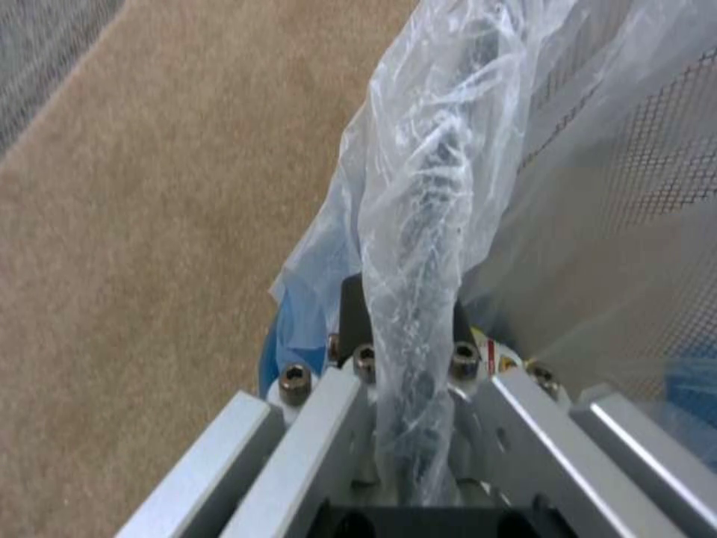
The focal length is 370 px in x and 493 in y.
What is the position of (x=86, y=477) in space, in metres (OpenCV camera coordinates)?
(-0.218, 0.122, 0.285)

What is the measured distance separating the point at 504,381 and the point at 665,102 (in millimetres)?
144

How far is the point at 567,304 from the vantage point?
23.1 cm

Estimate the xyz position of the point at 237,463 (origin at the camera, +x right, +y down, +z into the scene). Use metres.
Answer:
(-0.024, 0.028, 0.071)

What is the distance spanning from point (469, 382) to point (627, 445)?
3.8 centimetres

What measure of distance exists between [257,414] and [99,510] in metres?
0.297

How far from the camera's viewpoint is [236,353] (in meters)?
0.325

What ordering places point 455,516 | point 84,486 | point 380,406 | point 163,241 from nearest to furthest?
point 455,516
point 380,406
point 84,486
point 163,241

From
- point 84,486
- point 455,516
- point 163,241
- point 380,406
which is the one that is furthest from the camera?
point 163,241

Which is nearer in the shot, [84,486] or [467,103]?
[467,103]

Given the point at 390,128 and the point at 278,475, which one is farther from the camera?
the point at 390,128

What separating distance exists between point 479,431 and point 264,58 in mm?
386

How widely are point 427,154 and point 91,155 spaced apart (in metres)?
0.365

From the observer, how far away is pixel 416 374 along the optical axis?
10.0 centimetres

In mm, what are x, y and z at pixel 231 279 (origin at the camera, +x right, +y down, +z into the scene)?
(-120, 5, 338)

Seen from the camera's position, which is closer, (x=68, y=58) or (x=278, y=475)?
(x=278, y=475)

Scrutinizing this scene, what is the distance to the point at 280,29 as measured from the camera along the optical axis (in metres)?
0.405

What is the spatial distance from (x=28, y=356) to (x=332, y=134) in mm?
308

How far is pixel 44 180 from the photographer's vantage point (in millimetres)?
326

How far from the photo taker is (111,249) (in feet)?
1.064

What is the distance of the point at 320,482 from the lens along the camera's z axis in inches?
2.77

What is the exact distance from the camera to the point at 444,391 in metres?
0.100

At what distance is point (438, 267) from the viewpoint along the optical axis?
0.103m
